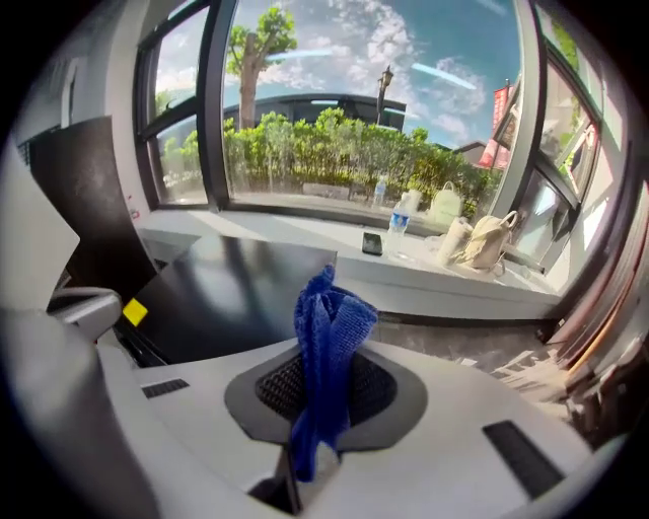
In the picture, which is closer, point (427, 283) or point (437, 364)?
point (437, 364)

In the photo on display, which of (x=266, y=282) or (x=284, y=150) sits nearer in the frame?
(x=266, y=282)

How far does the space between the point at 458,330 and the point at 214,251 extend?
1240 millimetres

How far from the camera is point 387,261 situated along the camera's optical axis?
0.550m

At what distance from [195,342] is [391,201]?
0.926 meters

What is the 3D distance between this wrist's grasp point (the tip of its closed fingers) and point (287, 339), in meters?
0.127

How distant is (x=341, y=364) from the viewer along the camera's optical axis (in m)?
0.076

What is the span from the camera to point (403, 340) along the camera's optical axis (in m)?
0.700

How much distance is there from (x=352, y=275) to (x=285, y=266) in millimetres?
323

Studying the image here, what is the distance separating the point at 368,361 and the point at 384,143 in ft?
2.781

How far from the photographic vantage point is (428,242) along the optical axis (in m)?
0.642

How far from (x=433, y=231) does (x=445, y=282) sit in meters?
0.320

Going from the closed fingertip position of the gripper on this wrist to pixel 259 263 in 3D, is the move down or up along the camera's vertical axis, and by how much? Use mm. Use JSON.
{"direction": "up", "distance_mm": 50}

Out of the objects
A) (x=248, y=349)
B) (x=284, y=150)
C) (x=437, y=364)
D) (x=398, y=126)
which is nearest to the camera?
(x=437, y=364)

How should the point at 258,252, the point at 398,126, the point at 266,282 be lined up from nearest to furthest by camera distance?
the point at 266,282 < the point at 258,252 < the point at 398,126

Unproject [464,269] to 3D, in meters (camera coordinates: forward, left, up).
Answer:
(0.549, -0.596, -0.032)

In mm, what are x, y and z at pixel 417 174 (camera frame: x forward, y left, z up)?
(665, -449, 448)

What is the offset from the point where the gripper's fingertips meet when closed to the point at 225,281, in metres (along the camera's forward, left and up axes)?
(0.170, 0.205, 0.013)

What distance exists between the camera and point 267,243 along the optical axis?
1.282ft

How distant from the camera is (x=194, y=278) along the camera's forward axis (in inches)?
10.61

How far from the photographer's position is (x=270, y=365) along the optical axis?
6.3 centimetres

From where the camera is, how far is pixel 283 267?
326 millimetres

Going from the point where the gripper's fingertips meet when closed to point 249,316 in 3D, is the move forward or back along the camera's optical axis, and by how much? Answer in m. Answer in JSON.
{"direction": "forward", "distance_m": 0.118}

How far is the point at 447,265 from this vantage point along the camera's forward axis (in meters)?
0.535

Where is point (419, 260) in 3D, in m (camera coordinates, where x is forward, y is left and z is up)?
(0.575, -0.364, 0.008)

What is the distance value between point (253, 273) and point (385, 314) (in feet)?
2.205

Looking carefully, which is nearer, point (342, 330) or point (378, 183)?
point (342, 330)
